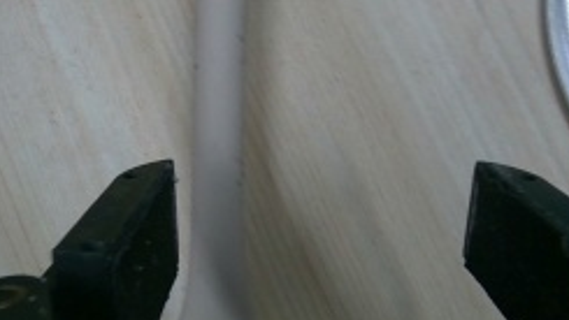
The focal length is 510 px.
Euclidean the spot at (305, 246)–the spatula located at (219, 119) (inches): 1.7
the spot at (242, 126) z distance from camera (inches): 5.5
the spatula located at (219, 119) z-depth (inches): 5.4
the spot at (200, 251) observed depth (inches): 5.2
